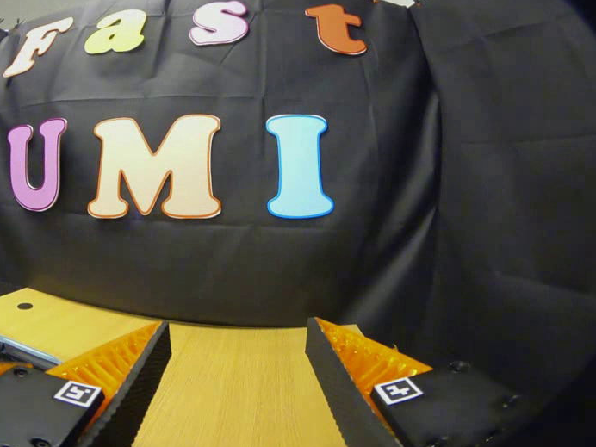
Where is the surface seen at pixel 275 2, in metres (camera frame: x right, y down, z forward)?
(-0.022, -0.865, 0.668)

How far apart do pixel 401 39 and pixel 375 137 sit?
51.1cm

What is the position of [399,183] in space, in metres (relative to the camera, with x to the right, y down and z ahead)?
(0.314, -0.132, 0.801)

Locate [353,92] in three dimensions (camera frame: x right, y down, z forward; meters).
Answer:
(0.186, -0.435, 0.739)

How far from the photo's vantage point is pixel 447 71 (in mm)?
724

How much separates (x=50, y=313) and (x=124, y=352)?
0.746 m

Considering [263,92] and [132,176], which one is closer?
[132,176]

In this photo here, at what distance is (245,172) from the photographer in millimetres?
685

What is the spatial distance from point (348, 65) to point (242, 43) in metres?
0.339

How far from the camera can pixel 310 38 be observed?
2.304 ft

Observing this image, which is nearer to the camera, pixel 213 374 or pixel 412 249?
pixel 213 374

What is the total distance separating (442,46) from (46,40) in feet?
4.879

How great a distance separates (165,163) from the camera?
633 millimetres

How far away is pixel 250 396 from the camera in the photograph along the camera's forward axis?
1.407 ft

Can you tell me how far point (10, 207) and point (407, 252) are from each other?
1.283m

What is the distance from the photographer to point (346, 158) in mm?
738

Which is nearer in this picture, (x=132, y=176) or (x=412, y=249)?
(x=132, y=176)

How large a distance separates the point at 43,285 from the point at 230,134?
2.614ft

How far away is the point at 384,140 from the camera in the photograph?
0.756 m

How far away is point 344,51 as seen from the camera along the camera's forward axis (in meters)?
0.728

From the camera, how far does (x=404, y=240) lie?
83.8 centimetres
